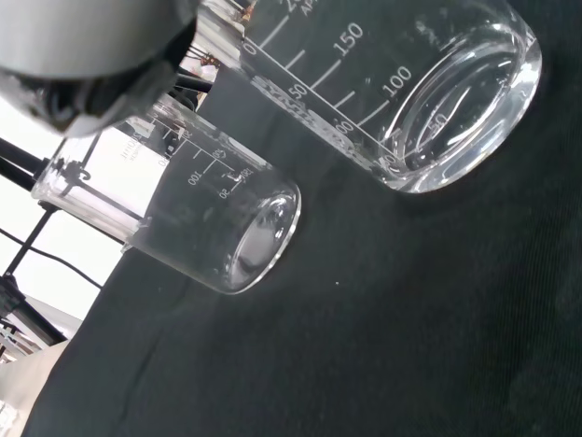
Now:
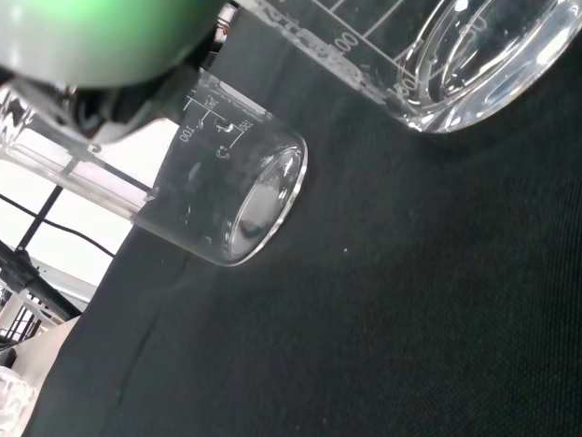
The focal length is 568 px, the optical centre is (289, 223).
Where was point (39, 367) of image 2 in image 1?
[23, 390]
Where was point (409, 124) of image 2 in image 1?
[388, 185]
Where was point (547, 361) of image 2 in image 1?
[485, 364]
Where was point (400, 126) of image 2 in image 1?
[381, 185]
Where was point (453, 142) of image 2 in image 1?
[423, 201]
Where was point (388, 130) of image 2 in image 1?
[371, 186]
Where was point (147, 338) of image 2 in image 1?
[149, 358]
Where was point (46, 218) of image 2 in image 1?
[32, 245]
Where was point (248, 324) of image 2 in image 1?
[251, 343]
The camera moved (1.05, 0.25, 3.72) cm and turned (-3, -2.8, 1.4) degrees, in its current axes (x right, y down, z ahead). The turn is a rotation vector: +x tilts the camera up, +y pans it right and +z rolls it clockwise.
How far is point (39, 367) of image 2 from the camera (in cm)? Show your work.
Match in image 1: (23, 390)
Lens distortion: small
Corrected for the turn = (23, 390) rotated by (3, 2.8, -1.4) degrees = (63, 361)
Shift in x = 63 - 39 = 24 px
Pixels from centre = 63 - 289 = -226 px
Depth = (focal length * move right - pixels from centre * move ahead) / shift = (568 * 1.05 - (-226) * 3.72) / 24 = (596.4 - (-840.72)) / 24 = 1437.12 / 24 = 59.9 cm
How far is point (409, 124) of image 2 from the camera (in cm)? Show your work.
Match in image 1: (388, 185)
Lens distortion: small
Corrected for the turn = (388, 185) rotated by (3, 2.8, -1.4) degrees = (416, 152)
Shift in y = 152 - 124 = 28 px
Pixels from centre = 152 - 223 = -71 px
Depth = (focal length * move down - pixels from centre * move ahead) / shift = (568 * 0.25 - (-71) * 3.72) / 28 = (142 - (-264.12)) / 28 = 406.12 / 28 = 14.5 cm
